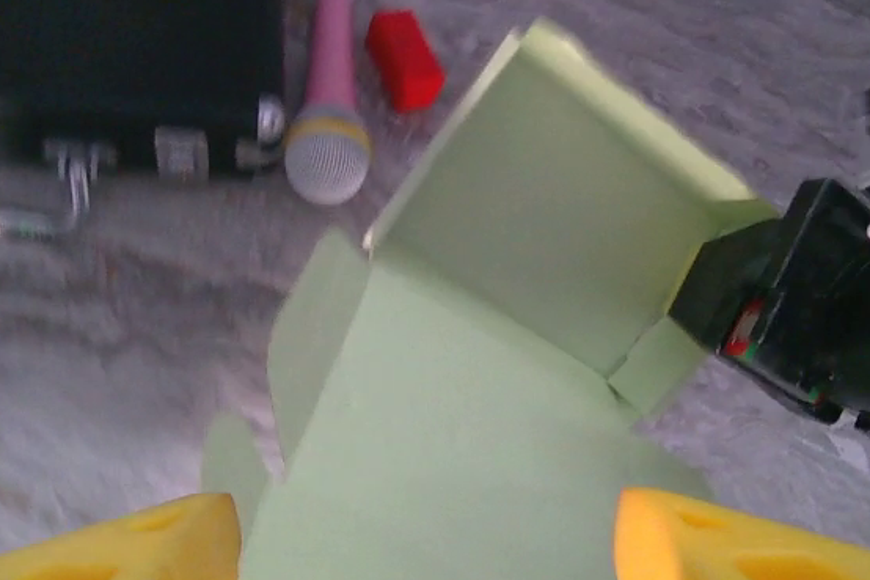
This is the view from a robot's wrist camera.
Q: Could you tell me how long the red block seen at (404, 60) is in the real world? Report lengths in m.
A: 0.070m
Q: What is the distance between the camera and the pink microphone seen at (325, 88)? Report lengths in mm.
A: 371mm
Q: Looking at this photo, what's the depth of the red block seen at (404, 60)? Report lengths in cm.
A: 40.4cm
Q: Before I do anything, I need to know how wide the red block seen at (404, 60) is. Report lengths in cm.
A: 3.9cm
